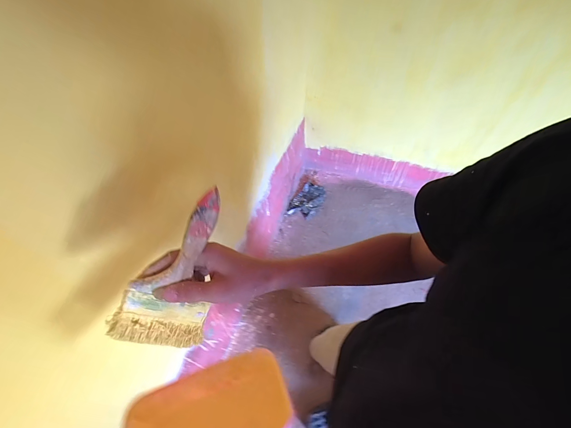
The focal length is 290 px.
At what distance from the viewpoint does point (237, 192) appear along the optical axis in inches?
35.94

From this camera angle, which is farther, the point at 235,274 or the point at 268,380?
the point at 268,380

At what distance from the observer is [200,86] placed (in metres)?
1.041

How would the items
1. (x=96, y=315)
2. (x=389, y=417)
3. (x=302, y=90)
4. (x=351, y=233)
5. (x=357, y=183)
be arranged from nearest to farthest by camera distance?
(x=389, y=417), (x=96, y=315), (x=302, y=90), (x=351, y=233), (x=357, y=183)

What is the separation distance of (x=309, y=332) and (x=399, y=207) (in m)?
0.967

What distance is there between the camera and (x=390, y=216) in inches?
70.14

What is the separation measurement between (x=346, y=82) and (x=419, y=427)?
133.5cm

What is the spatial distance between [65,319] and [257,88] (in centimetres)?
91.3

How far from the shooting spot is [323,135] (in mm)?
1792

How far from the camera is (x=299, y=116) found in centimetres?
165.0

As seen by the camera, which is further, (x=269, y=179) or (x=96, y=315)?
(x=269, y=179)

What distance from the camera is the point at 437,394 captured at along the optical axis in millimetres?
433

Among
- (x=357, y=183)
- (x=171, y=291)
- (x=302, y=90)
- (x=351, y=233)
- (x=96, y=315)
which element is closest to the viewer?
(x=171, y=291)

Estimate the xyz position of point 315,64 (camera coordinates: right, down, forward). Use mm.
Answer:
(131, -637, 1259)

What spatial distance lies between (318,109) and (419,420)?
1.477 m

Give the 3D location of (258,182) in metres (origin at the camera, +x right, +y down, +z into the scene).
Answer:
(-0.115, -0.140, 1.297)

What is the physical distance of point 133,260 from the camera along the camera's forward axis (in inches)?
24.05

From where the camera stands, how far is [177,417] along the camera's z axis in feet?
1.213

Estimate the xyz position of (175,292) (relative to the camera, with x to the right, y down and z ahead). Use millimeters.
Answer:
(-118, 85, 317)

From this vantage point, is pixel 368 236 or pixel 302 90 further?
pixel 368 236

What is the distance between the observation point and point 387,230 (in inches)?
69.55

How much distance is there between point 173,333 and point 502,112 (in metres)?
1.653

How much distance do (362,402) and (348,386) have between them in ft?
0.104
